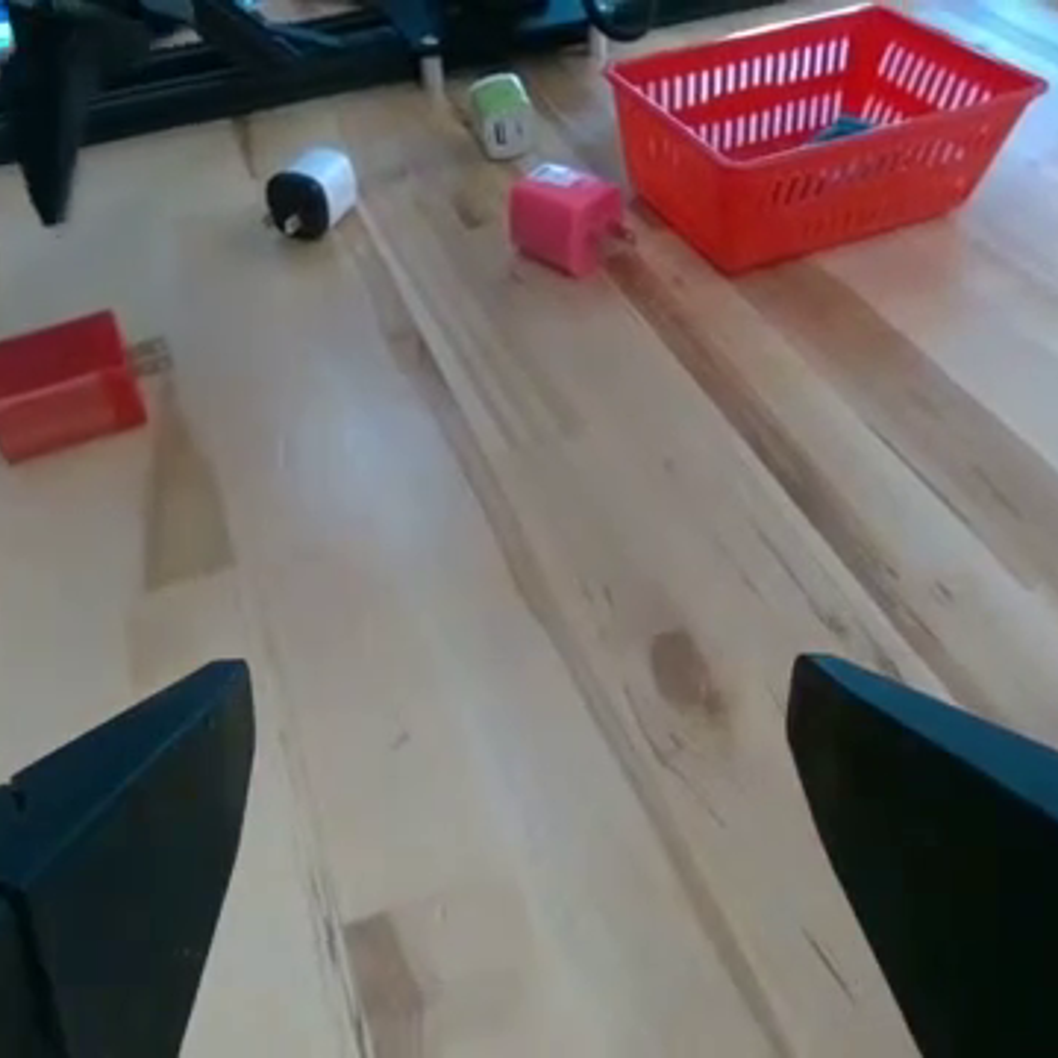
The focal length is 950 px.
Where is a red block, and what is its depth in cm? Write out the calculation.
Location: (57, 386)
Edge pixels: (38, 329), (72, 442)
Apparent size = √((72 − 38)² + (442 − 329)²) = 118 px
True size ≈ 4.7 cm
Distance from the camera = focal length × true size / apparent size = 950 × 4.7 / 118 = 37.8 cm
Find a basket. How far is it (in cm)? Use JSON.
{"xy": [768, 192], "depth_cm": 37.6}
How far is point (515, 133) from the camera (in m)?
0.490
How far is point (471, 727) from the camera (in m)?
0.268
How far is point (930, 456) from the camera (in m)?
0.327
